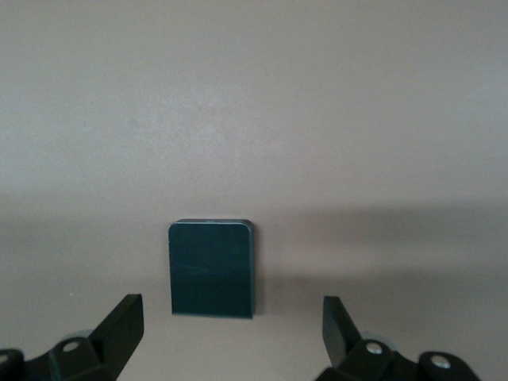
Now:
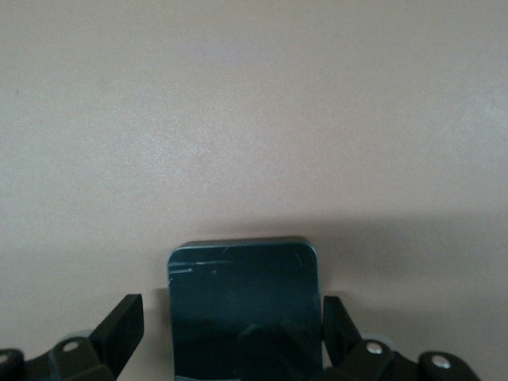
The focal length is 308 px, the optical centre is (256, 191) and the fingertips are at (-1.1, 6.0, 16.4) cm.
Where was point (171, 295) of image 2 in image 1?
[170, 259]
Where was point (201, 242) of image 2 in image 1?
[196, 219]
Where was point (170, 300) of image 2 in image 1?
[169, 263]
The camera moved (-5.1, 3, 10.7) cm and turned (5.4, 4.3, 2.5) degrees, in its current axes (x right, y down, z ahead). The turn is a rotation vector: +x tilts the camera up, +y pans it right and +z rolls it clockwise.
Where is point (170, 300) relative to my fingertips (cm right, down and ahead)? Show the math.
Match in image 1: (169, 263)
Lens distortion: small, but the point shifts too little to triangulate reliably
Depth ~ 14.6 cm
Right of the camera = (x - centre x) * depth / focal length = (170 - 256) * 14.6 / 308 = -4.1 cm
Down from the camera = (y - centre y) * depth / focal length = (300 - 191) * 14.6 / 308 = 5.2 cm
From the fingertips = (right, down, depth) - fingertips = (-4.1, 5.2, 14.6) - (-1.1, 6.0, 16.4) = (-3.0, -0.8, -1.8) cm
If I closed now, would that point be between the fingertips? maybe
